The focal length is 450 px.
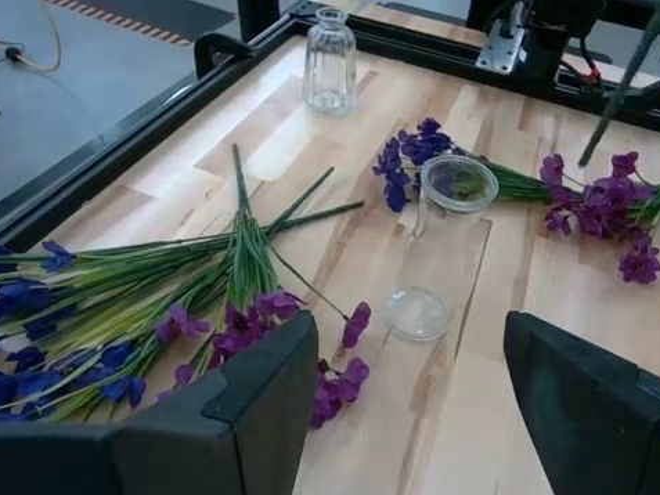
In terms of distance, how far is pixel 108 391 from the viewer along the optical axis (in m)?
0.293

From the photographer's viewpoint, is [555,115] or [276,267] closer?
[276,267]

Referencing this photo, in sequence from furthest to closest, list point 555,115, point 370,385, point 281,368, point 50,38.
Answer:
1. point 50,38
2. point 555,115
3. point 370,385
4. point 281,368

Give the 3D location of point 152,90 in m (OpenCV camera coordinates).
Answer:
(-0.800, -0.716, 2.127)

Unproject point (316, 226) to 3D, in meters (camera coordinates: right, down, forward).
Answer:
(-0.012, -0.020, 0.426)

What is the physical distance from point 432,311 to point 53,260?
289 mm

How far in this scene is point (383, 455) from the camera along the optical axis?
290 millimetres

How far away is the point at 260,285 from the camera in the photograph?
0.326m

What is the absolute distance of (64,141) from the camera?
1.867 meters

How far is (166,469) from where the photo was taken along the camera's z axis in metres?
0.045

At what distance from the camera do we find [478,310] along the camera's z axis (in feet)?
1.204

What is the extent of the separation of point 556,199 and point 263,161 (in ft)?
1.015

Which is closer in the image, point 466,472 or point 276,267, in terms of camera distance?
point 466,472

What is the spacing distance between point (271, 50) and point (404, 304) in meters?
0.458

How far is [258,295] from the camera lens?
0.308m

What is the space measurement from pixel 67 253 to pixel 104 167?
0.129m

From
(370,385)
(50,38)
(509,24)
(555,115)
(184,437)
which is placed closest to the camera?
(184,437)

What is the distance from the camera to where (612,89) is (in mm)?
600

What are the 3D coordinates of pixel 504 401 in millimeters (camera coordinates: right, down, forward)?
(127, 113, 314)

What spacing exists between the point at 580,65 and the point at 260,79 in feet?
1.569

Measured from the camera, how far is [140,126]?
0.492m

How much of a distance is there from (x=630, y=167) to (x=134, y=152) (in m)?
0.495

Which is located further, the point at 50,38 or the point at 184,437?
the point at 50,38
